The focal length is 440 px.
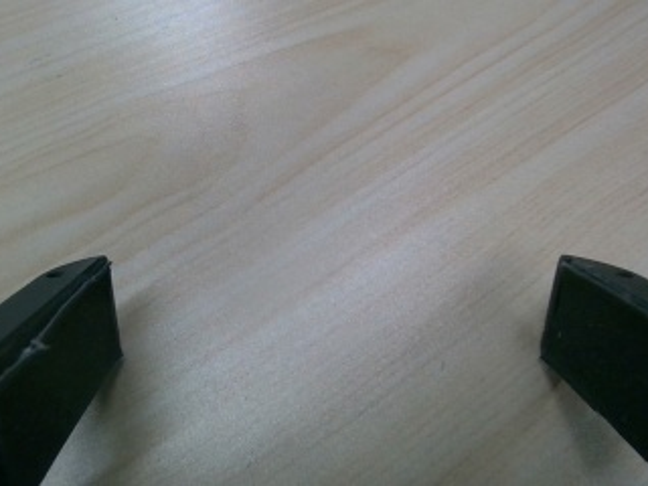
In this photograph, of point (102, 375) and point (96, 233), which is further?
point (96, 233)

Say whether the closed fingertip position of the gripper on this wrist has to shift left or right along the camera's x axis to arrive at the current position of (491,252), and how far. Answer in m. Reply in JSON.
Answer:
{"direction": "right", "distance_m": 0.043}

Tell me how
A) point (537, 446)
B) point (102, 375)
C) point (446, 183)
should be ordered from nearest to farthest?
point (102, 375) → point (537, 446) → point (446, 183)

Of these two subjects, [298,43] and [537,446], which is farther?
[298,43]

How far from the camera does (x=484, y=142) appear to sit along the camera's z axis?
0.13m

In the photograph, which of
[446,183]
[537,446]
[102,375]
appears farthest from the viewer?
[446,183]

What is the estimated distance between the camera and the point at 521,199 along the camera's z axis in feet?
0.41

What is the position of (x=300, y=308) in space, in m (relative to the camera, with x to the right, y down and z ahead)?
(-0.006, 0.016, 0.106)

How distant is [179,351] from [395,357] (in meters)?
0.05

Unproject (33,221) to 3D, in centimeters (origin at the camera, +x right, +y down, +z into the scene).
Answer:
(-7.6, -0.6, 10.8)

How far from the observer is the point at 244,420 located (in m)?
0.09

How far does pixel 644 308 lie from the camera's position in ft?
0.23

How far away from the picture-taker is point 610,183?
132 mm

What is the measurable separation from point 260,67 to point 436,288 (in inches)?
3.44

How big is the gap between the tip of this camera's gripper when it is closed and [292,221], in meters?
0.01

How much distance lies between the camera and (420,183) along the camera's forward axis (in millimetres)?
125

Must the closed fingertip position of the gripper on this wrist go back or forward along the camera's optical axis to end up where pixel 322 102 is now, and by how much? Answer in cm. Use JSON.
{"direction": "forward", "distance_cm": 2.2}

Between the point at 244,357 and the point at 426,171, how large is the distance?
7.2cm

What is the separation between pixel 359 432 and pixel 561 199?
8.5 centimetres

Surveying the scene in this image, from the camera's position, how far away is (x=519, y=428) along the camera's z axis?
0.10 m

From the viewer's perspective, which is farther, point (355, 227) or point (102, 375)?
point (355, 227)

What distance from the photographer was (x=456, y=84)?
14.3 cm

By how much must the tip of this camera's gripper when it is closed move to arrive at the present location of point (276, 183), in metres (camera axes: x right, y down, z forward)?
(-0.013, -0.023, 0.008)

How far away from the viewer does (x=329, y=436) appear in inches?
3.70

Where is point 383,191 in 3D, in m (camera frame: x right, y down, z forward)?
(0.016, -0.014, 0.123)

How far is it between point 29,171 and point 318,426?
10.3cm
